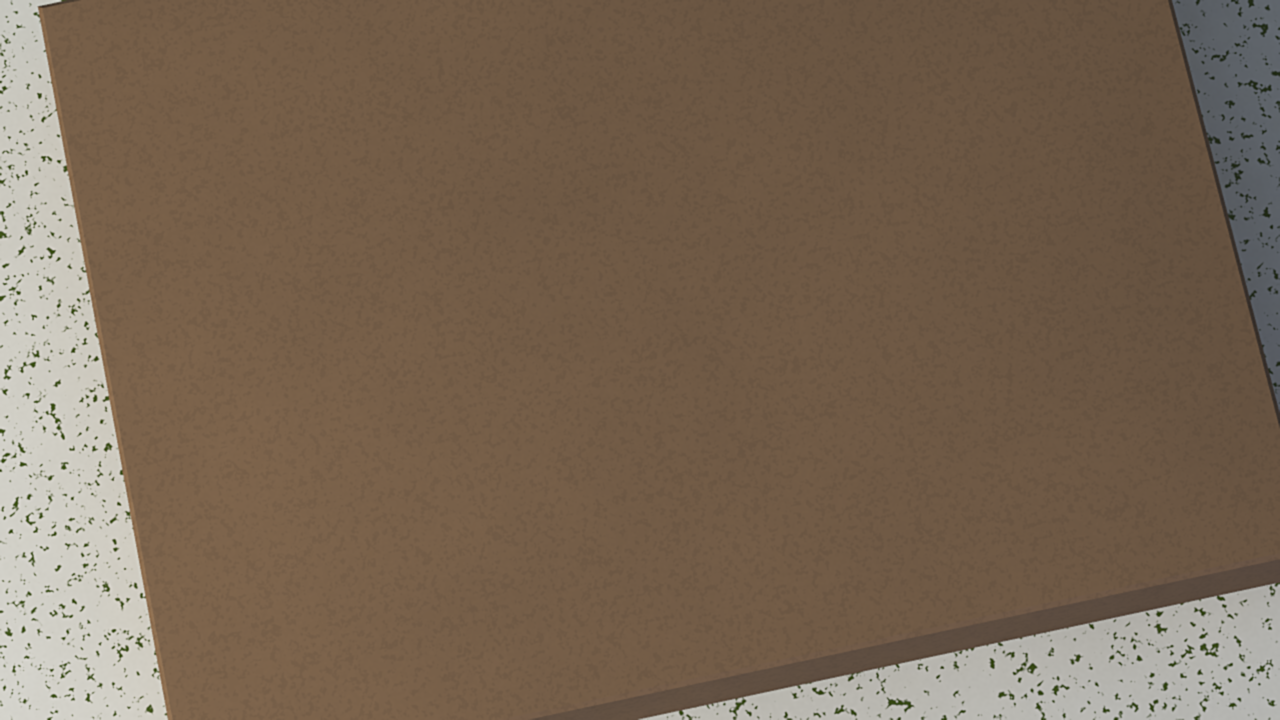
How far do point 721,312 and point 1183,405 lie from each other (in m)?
0.072

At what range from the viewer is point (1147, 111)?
1.803ft

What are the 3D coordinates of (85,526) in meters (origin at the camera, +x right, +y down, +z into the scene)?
(-0.089, 0.027, 0.566)

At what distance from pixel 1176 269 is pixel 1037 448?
3.6 centimetres

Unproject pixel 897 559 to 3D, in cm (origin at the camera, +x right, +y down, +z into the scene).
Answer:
(3.9, 3.0, 53.4)

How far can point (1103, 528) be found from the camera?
0.535 meters

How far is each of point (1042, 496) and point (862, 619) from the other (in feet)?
0.110

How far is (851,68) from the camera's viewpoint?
55.2 cm

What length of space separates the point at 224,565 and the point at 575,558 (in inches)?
2.11

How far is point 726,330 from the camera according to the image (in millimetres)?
542

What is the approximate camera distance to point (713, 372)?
0.541 m

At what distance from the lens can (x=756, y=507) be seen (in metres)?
0.536

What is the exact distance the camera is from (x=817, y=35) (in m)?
0.553

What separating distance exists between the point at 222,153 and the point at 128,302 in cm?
2.8

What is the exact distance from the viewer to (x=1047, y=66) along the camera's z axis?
0.552 m

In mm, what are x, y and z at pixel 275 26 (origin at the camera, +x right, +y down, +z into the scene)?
(-58, -53, 554)

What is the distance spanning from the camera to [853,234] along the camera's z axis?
546 mm

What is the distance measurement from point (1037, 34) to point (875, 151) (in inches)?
1.26
